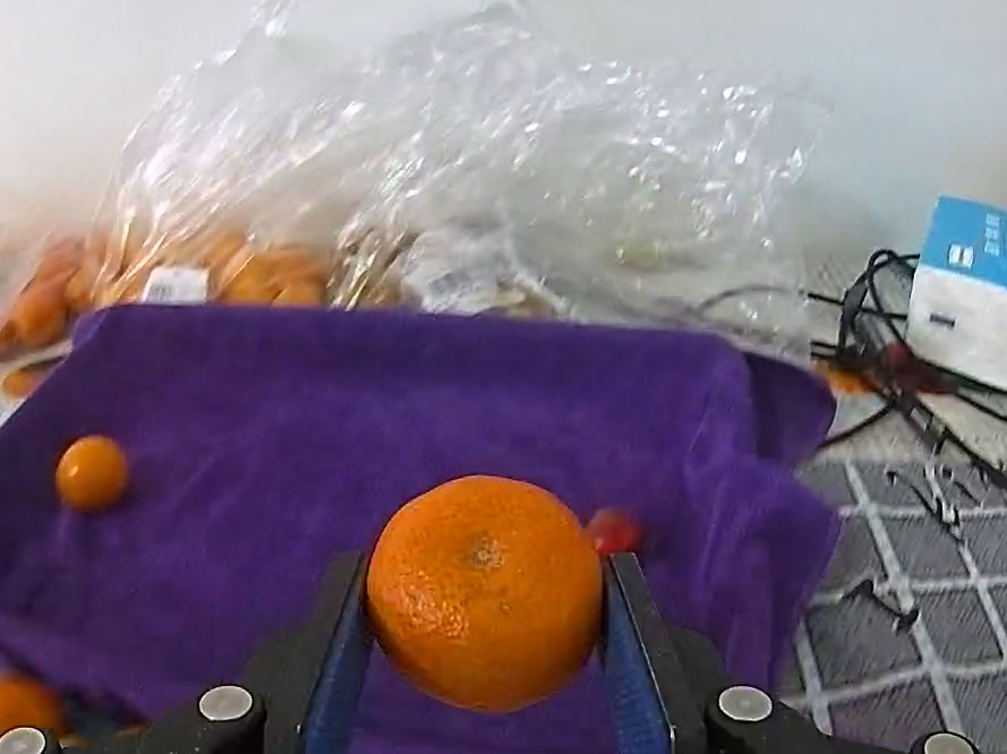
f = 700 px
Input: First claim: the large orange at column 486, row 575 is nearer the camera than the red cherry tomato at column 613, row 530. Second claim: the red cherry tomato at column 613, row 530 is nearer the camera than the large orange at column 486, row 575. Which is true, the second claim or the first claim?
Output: the first claim
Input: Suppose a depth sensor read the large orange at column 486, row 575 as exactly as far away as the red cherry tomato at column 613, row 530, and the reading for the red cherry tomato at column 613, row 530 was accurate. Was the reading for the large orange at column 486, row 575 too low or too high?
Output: too high
